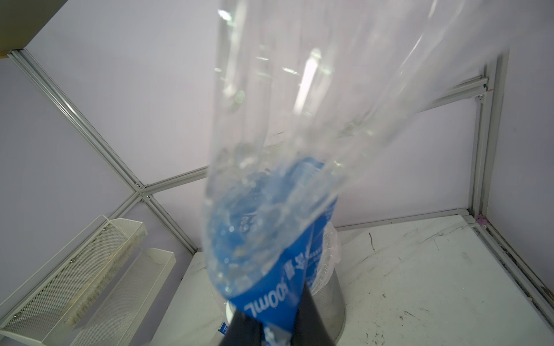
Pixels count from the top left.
Depth ordering question: the surface at x=175, y=21 in front of the surface at x=426, y=192 relative to the camera? Yes or no? -> yes
The surface at x=402, y=201 is less than 40 centimetres from camera, true? Yes or no? -> no
So how far away from us is the surface at x=414, y=282 in this picture in centimeters? -> 53.6 centimetres
From the viewpoint of this shot, is the surface at x=249, y=310 under 11 centimetres away? Yes or no? -> yes
So how far is the surface at x=442, y=305 from the surface at x=249, y=310 in centimeters? -> 65.2 centimetres
Give the depth of the surface at x=442, y=305 relative to the camera. Give it in centimeters. -> 47.7 centimetres
Distance of the surface at x=353, y=323 from camera < 110 centimetres? Yes or no? -> yes
